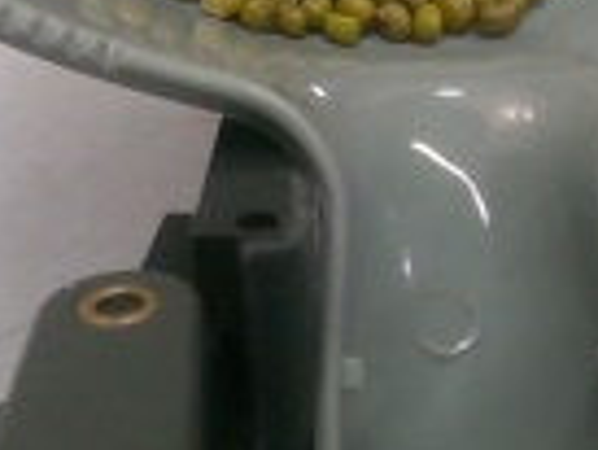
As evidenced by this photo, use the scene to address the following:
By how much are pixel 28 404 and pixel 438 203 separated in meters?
0.05

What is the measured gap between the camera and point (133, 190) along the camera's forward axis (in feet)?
0.62

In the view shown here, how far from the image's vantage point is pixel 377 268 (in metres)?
0.10

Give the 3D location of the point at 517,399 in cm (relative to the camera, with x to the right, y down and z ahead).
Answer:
(2.2, 1.7, 9.1)

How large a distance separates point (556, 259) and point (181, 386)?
0.04m

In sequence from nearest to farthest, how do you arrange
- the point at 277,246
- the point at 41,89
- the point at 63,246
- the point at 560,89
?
the point at 277,246 < the point at 560,89 < the point at 63,246 < the point at 41,89

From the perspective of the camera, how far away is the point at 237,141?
10.3cm

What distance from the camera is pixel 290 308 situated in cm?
8.3

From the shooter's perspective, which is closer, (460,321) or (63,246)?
(460,321)

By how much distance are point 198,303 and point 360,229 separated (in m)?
0.03

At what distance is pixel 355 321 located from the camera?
96mm

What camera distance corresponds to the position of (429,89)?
0.349ft

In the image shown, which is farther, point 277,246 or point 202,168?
point 202,168

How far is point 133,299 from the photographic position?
0.08 metres

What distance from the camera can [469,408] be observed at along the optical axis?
0.301 feet

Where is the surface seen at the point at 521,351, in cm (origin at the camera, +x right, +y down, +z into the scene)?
(2.3, 1.3, 9.4)

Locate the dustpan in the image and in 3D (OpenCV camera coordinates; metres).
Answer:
(464, 425), at (0.016, 0.020, 0.091)

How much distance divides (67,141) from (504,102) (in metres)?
0.11
